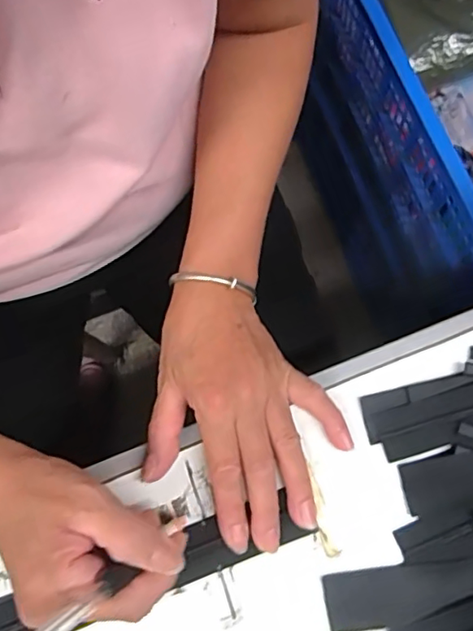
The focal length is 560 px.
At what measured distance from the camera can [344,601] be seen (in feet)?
1.117

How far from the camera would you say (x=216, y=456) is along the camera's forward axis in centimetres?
34.4

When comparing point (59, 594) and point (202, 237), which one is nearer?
point (59, 594)

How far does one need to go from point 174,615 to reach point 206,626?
20 mm

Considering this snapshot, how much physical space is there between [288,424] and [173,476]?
0.266 ft

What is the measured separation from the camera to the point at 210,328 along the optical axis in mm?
360

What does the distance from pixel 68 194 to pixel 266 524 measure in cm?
23.7

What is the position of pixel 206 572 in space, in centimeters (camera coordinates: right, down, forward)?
(-1.7, 15.5, 35.2)

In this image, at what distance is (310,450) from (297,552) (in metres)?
0.060

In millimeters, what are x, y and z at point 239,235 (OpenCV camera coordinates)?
(2, -55, 376)

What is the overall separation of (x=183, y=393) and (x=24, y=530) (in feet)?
0.372

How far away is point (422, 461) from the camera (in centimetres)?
35.2

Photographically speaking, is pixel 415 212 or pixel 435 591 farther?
pixel 415 212

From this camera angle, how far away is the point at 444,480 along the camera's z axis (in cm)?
34.6

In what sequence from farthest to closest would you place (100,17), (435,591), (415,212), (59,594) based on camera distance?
1. (415,212)
2. (435,591)
3. (59,594)
4. (100,17)

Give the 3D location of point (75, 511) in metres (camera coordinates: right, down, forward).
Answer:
(-0.081, 0.098, 0.295)

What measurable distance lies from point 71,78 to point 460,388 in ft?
0.954

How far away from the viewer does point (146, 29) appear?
262 mm

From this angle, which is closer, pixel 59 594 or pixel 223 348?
pixel 59 594

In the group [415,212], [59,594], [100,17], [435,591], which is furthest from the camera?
[415,212]

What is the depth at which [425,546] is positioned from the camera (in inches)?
13.51

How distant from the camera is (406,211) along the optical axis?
75.8 centimetres

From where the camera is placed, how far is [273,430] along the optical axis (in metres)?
0.349
